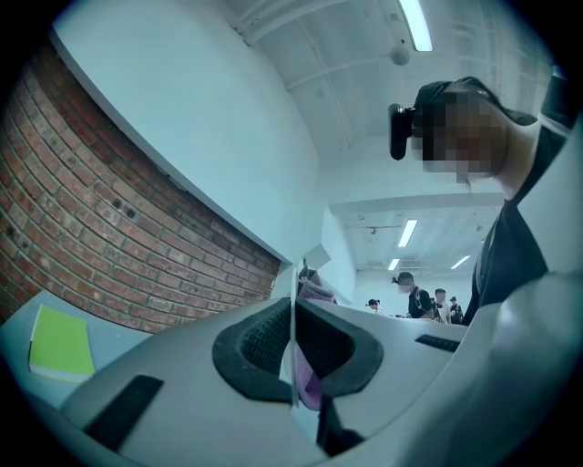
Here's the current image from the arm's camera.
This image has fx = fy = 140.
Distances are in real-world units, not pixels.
The spot at pixel [348, 119] lies at a distance from the spot at pixel [353, 239] of about 2.9m.
The depth of the spot at pixel [353, 239] is 3.6m.
The nearer to the camera, of the spot at pixel [216, 179] and the spot at pixel [403, 238], is the spot at pixel [216, 179].
Comparing the spot at pixel [339, 152] and the spot at pixel [230, 254], the more distant object is the spot at pixel [339, 152].
